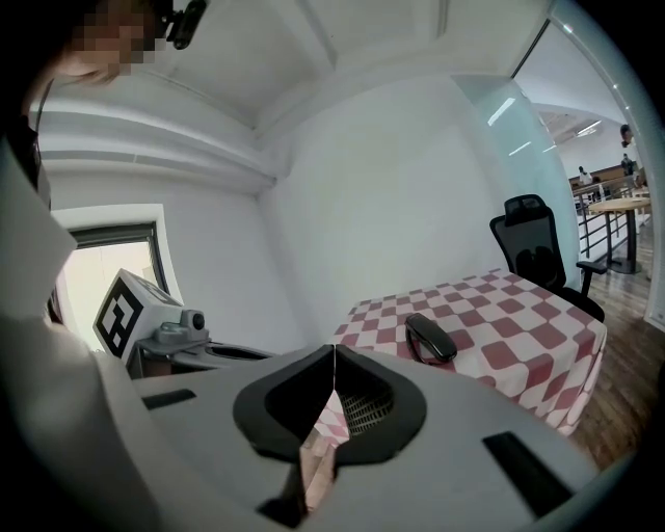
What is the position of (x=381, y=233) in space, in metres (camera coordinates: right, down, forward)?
(0.405, -0.279, 1.293)

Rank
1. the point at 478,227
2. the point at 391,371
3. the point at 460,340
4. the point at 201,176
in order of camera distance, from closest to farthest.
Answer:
1. the point at 391,371
2. the point at 460,340
3. the point at 201,176
4. the point at 478,227

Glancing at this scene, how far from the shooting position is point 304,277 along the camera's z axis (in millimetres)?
1608

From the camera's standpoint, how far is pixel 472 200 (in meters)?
0.996

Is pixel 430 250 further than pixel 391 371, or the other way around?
pixel 430 250

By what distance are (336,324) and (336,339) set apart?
106.4 cm

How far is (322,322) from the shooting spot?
1.636 meters

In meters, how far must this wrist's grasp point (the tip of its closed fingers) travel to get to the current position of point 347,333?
0.534

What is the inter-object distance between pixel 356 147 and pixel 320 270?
3.967 ft

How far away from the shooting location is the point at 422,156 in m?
1.058

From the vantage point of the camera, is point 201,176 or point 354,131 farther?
point 354,131

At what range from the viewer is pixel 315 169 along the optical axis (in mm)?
1365

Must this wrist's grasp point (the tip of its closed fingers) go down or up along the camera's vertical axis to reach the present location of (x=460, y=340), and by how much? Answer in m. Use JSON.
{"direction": "down", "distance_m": 0.141}

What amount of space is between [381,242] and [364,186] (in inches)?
20.15

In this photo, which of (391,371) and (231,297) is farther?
(231,297)

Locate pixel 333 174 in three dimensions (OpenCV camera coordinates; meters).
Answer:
(-0.012, -0.844, 1.321)

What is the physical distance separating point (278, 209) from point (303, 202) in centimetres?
31.2

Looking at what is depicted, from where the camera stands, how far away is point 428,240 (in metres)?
1.180

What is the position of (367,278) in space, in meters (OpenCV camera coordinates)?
(0.298, 0.118, 1.398)

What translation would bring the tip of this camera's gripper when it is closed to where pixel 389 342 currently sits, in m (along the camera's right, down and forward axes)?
(0.176, 0.184, 0.338)

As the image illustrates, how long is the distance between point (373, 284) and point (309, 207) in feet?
3.108

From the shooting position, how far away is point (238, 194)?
4.615 feet

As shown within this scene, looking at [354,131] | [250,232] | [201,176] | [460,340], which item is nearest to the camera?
[460,340]

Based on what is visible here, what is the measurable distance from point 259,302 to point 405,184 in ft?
5.412

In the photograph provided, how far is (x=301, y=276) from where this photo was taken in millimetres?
1618

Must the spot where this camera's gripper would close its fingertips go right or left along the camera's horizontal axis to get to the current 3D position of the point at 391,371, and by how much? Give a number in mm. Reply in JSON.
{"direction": "right", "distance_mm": 34}

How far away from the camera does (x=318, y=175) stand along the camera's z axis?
4.476ft
